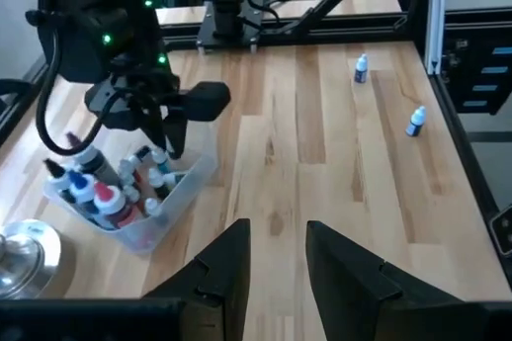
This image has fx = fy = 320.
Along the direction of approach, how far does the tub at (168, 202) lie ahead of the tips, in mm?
That'd be 268 millimetres.
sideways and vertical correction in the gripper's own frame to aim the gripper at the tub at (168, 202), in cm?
It's 11.8 centimetres left and 10.5 centimetres down in the gripper's frame.
